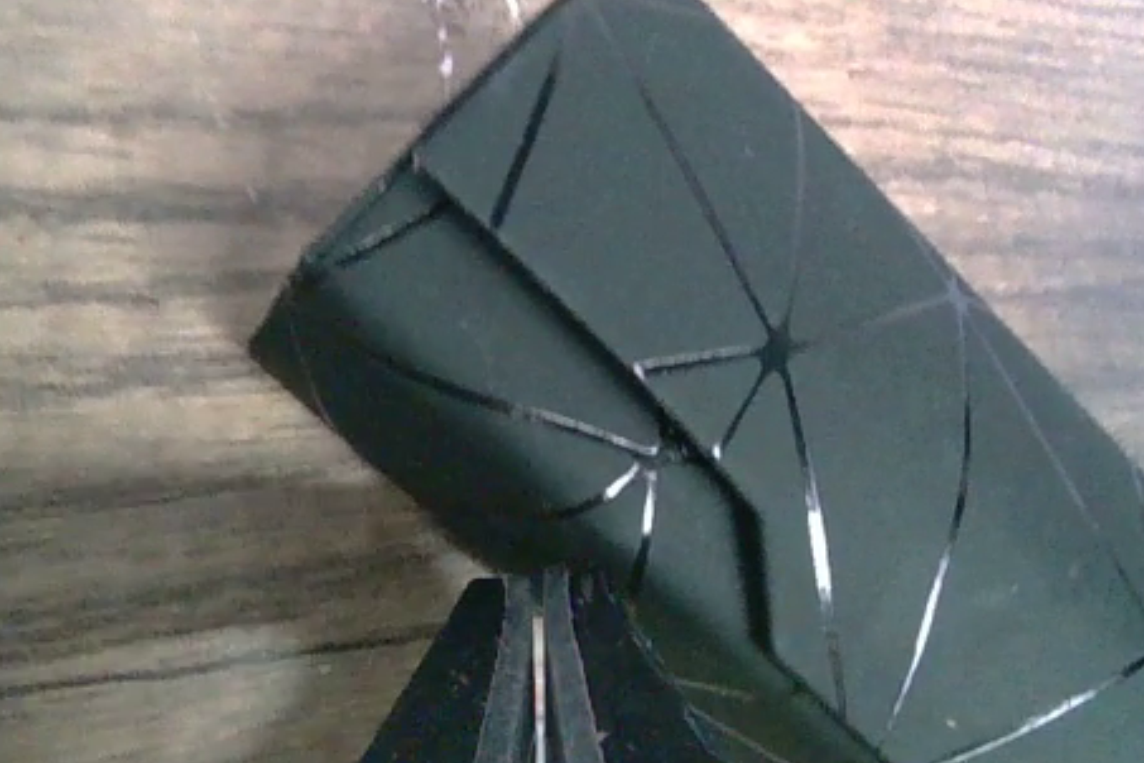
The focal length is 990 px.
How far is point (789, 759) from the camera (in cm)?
9.9
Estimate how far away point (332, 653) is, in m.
0.099
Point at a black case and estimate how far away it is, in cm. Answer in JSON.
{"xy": [627, 322], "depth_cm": 8.5}
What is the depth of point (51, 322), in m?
0.096
